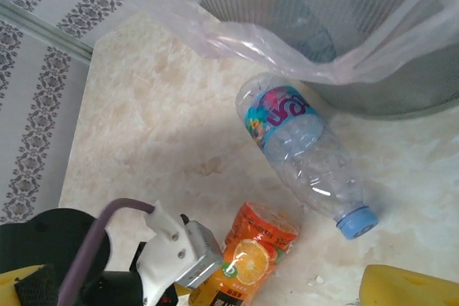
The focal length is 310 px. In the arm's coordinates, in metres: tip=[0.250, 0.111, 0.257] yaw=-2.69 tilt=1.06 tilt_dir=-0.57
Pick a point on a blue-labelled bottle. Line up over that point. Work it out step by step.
Blue-labelled bottle: pixel (301, 140)
Going straight down, the gripper lands at: (404, 285)
Gap right in the image ≈ -0.047 m
Gap up in the image ≈ 0.128 m
Image right, in the arm's axes = (cos(yaw), sin(yaw)) = (cos(-2.69), sin(-2.69)) = (-0.900, -0.436)
Image up, in the arm's axes = (-sin(yaw), cos(yaw)) = (0.436, -0.900)
Move = gap right * image right + gap up * image up = -0.047 * (-0.900, -0.436) + 0.128 * (0.436, -0.900) = (0.098, -0.095) m
Goal = tip + move = (0.250, 0.111) + (0.098, -0.095) = (0.348, 0.016) m
Length of the move = sqrt(0.098^2 + (-0.095)^2) = 0.136 m
Lined up before moving (within 0.02 m)? 0.136 >= 0.02, so no
